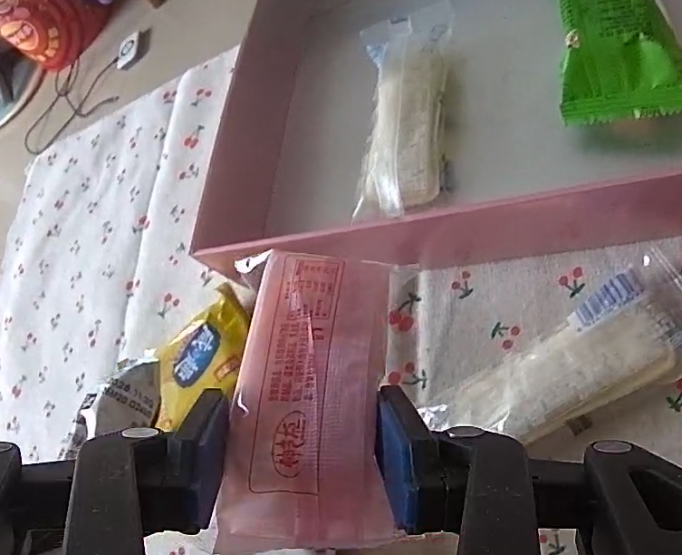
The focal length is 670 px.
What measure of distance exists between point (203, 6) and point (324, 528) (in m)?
1.247

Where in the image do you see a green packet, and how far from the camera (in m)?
(618, 24), 0.234 m

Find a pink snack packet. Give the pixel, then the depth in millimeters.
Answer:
(310, 395), 131 millimeters

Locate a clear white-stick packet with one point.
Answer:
[409, 110]

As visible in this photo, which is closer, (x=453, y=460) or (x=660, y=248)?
(x=453, y=460)

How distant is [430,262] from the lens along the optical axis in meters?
0.282

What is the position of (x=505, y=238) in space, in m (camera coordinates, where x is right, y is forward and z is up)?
(0.063, 0.255, 0.015)

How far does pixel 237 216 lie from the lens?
1.105 ft

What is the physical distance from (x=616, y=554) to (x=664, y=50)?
21.7cm

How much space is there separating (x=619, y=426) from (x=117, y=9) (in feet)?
4.940

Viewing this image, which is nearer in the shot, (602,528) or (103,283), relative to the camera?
(602,528)

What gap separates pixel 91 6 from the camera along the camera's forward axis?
1399mm

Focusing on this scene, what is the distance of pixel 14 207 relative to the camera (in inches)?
53.31

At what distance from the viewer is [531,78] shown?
0.994 feet

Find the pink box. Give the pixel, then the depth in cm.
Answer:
(482, 232), 25.3 cm

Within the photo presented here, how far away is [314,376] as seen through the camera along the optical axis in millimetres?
133

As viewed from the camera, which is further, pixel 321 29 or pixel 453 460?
pixel 321 29

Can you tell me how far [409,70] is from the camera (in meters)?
0.310

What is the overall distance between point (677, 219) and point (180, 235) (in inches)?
10.93

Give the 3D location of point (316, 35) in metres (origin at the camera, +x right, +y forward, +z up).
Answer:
(-0.014, 0.397, 0.148)

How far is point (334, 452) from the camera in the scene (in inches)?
4.96
